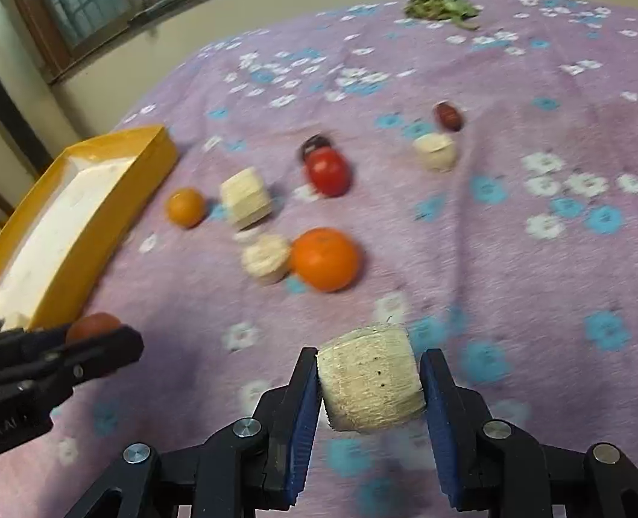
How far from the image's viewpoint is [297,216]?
0.244m

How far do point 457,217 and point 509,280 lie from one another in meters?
0.051

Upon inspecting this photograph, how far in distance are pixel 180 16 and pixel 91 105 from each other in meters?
0.805

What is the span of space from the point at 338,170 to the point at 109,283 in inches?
8.17

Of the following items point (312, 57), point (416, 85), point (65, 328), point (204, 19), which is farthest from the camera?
point (204, 19)

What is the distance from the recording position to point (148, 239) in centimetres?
29.1

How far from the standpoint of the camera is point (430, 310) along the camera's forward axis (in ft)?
0.565

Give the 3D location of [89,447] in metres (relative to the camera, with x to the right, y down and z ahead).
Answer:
(-0.153, 0.119, 0.184)

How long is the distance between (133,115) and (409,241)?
1.751 ft

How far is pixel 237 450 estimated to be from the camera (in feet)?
0.235

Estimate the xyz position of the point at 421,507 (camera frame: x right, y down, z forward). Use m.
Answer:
(0.037, 0.099, 0.120)

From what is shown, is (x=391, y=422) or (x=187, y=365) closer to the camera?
(x=391, y=422)

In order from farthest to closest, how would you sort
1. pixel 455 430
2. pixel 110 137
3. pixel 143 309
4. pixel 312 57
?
pixel 312 57, pixel 110 137, pixel 143 309, pixel 455 430

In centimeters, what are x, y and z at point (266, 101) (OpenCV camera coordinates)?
(-6.1, -17.3, 38.2)

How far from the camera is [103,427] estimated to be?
7.48 inches

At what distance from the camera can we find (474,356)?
15.2 centimetres

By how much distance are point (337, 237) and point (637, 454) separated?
0.179m

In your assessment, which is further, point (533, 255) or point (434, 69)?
point (434, 69)

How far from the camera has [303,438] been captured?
84 mm

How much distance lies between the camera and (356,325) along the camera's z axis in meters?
0.182

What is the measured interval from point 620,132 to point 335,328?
0.259 m

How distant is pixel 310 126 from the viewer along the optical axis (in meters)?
0.311

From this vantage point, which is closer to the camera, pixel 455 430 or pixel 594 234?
pixel 455 430
